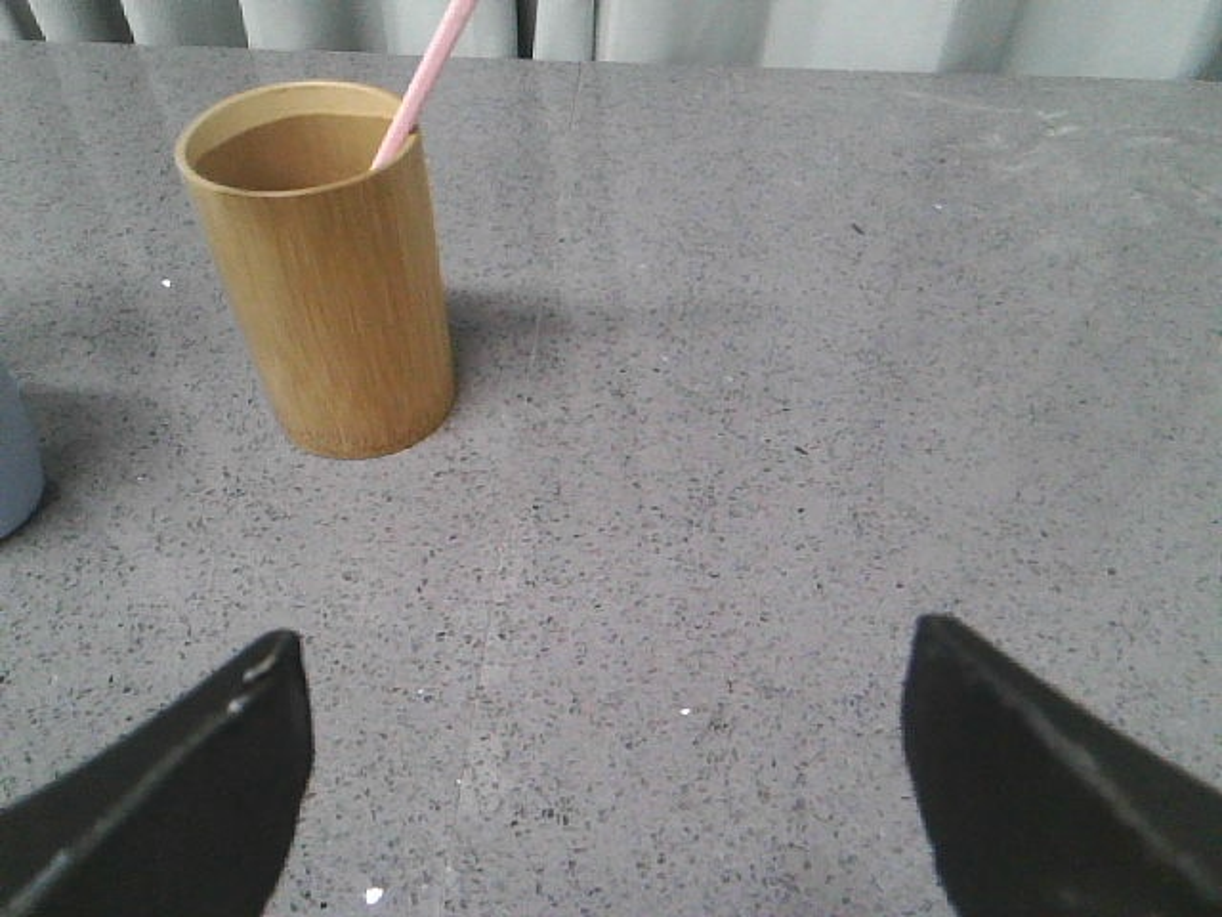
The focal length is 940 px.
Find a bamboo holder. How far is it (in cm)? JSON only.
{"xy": [319, 237], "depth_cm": 31.1}
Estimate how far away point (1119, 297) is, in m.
0.48
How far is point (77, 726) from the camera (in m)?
0.31
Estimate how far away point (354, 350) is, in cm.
35.0
